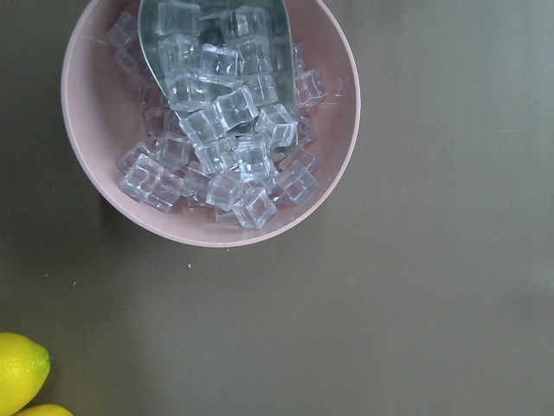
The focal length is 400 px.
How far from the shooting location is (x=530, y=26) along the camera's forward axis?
42.2 cm

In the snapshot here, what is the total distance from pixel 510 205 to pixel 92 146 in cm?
41.1

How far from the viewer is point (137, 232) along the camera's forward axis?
14.10 inches

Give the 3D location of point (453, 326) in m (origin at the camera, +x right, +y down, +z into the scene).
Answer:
(0.187, 0.128, 0.428)

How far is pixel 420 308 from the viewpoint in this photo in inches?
16.48

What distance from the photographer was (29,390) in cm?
31.1

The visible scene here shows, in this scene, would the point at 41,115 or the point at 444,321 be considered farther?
the point at 444,321

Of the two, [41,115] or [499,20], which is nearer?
[41,115]

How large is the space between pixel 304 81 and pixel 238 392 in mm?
292

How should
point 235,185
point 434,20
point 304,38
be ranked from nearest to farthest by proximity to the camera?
1. point 235,185
2. point 304,38
3. point 434,20

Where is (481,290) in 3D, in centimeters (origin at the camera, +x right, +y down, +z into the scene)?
(22.0, 9.1, 43.1)

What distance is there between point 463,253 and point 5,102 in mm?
454

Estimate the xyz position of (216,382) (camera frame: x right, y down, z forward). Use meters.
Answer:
(-0.058, 0.167, 0.381)

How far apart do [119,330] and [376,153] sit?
0.294m

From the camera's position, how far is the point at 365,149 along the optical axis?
0.395 meters

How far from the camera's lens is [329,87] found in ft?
1.057

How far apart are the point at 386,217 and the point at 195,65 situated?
0.778 feet

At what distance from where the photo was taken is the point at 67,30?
33.6 cm

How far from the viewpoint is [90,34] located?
262 mm

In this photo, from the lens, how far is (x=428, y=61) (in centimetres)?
40.2

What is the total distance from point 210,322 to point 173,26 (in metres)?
0.254

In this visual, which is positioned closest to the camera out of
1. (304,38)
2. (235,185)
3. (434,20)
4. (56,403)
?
(235,185)

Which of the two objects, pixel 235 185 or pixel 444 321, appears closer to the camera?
pixel 235 185
